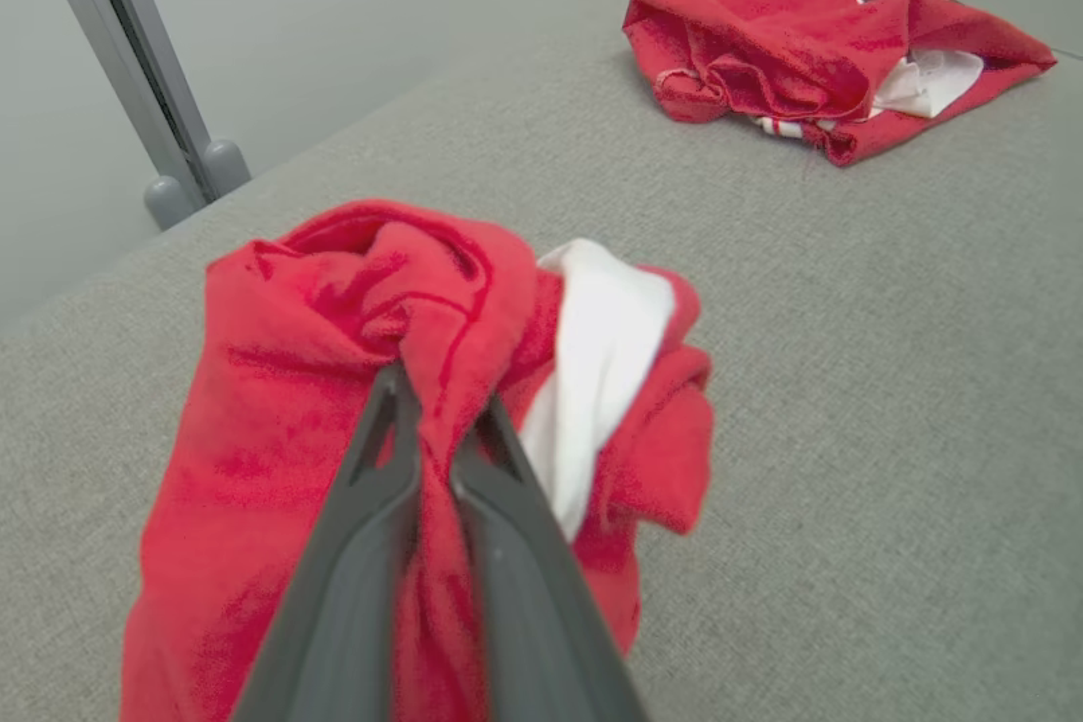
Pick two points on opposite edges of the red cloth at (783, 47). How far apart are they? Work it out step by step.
True span ≈ 20.9 cm
Opposite edges: (630, 4), (984, 103)
Span in the image = √((984 − 630)² + (103 − 4)²) = 368 px
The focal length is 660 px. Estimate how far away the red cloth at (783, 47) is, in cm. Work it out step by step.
Distance = focal length × true span ÷ span in the image = 660 × 20.9 ÷ 368 = 37.5 cm
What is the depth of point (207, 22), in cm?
60.5
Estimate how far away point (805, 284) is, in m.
0.29
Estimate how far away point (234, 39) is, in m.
0.63
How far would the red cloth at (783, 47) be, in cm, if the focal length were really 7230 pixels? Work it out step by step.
Distance = focal length × true span ÷ span in the image = 7230 × 20.9 ÷ 368 = 410.6 cm
